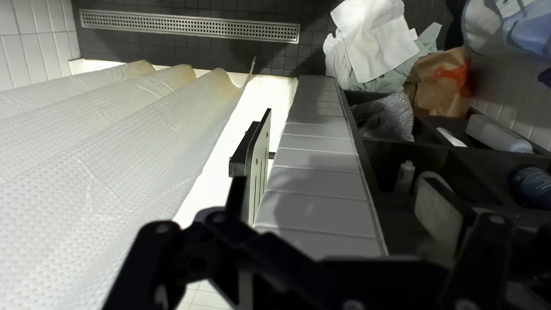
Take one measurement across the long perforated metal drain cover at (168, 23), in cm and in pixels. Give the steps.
True size ≈ 94.3 cm
Opposite edges: (80, 17), (299, 33)
Size in pixels = sqrt((299 - 80)^2 + (33 - 17)^2) = 220 px
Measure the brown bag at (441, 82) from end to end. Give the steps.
True size ≈ 19.7 cm
Opposite edges: (404, 84), (468, 81)
Size in pixels = sqrt((468 - 404)^2 + (84 - 81)^2) = 64 px
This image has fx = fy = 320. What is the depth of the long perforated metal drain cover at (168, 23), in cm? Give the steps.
Depth = focal length * true size / size in pixels = 320 * 94.3 / 220 = 137.2 cm
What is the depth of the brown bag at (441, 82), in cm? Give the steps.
Depth = focal length * true size / size in pixels = 320 * 19.7 / 64 = 98.5 cm
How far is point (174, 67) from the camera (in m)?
1.198
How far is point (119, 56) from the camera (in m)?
1.391
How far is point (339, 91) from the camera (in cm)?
104.2
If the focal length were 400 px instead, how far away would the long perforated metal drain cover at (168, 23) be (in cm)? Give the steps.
Depth = focal length * true size / size in pixels = 400 * 94.3 / 220 = 171.5 cm
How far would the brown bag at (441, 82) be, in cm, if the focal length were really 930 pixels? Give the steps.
Depth = focal length * true size / size in pixels = 930 * 19.7 / 64 = 286.3 cm
